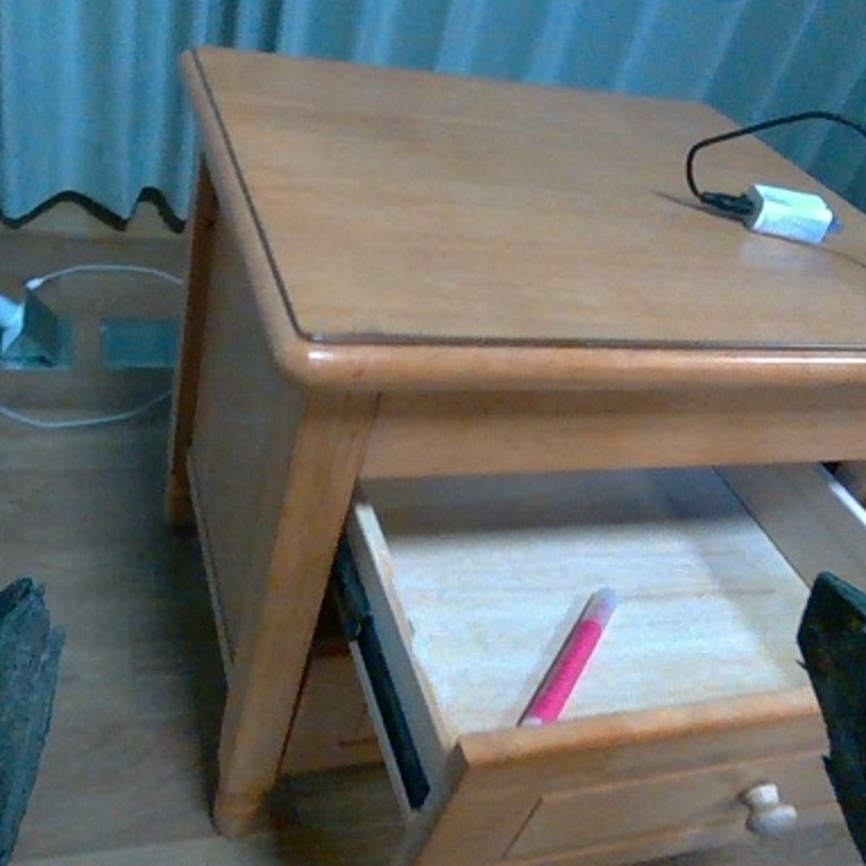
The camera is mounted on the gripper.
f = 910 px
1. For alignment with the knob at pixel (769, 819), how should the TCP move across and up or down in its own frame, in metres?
It's 0.210 metres to the right and 0.321 metres down in the gripper's frame.
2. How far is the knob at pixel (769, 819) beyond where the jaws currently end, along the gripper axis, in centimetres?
It's 21.2 centimetres.
